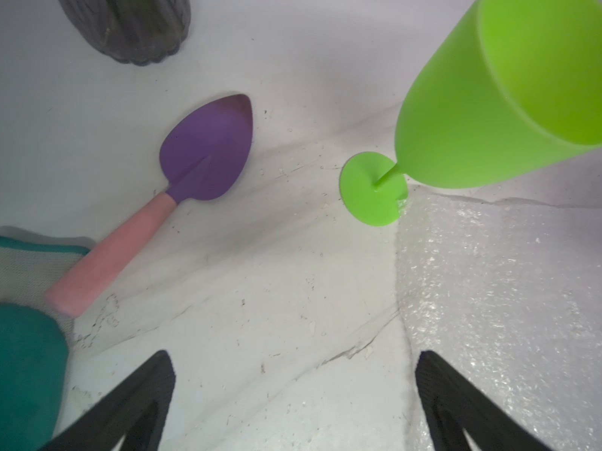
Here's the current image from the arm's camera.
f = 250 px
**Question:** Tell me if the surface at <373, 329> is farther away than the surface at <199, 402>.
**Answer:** yes

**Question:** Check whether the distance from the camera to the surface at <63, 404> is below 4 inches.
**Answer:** no

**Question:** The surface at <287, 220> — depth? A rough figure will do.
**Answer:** approximately 9 inches

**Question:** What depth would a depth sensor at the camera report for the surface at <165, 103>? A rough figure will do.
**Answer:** approximately 10 inches

